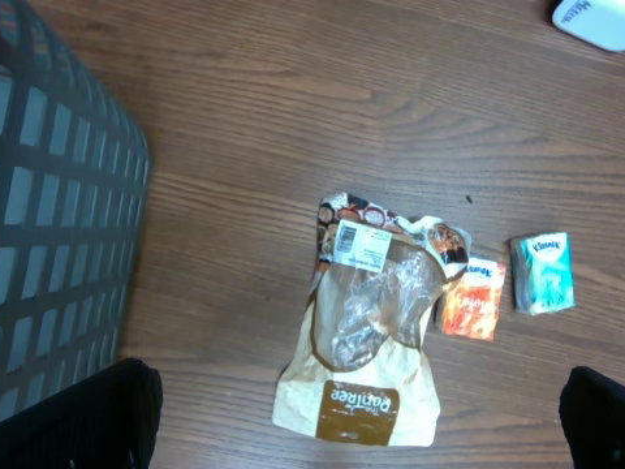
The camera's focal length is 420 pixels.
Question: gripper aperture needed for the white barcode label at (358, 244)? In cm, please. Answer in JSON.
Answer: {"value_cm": 4.8}

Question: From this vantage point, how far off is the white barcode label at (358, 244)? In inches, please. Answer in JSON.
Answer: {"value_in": 14.9}

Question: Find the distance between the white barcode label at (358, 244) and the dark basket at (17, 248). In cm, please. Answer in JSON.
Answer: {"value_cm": 24.2}

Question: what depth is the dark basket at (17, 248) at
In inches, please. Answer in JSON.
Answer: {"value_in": 7.7}

